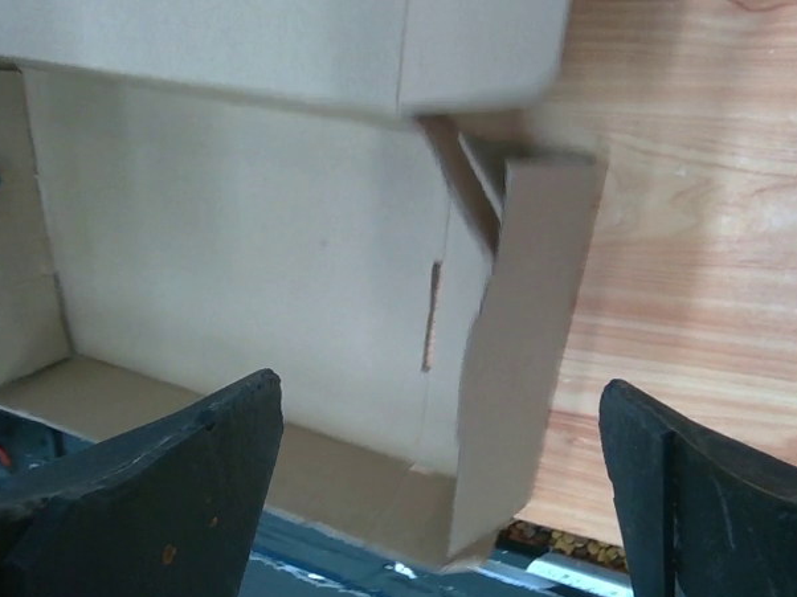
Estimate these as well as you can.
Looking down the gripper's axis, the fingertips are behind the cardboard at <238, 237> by 15 centimeters.
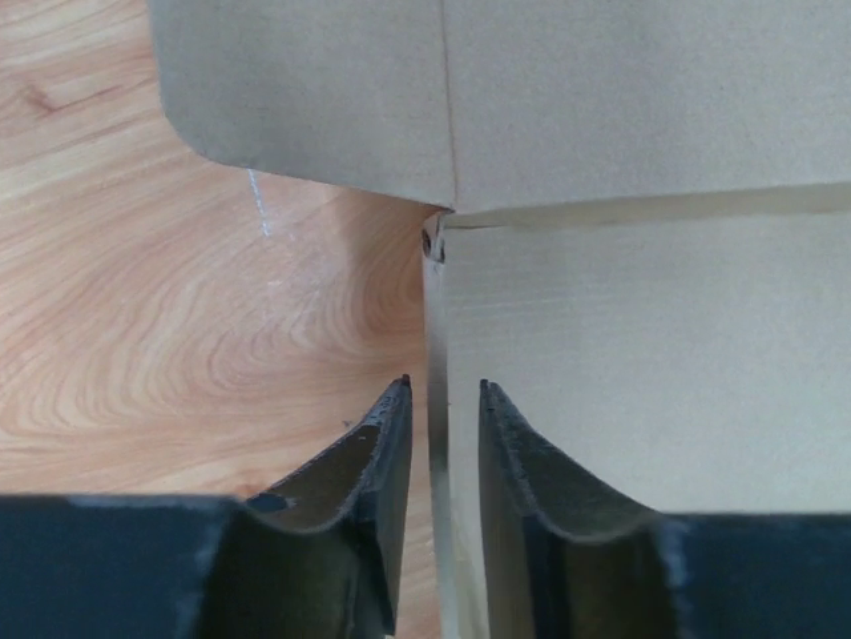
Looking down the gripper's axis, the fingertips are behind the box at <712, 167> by 3 centimeters.
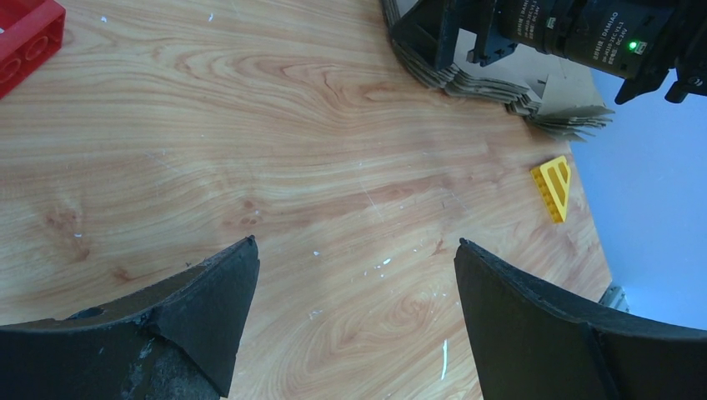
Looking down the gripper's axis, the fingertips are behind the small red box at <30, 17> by 7 centimeters.
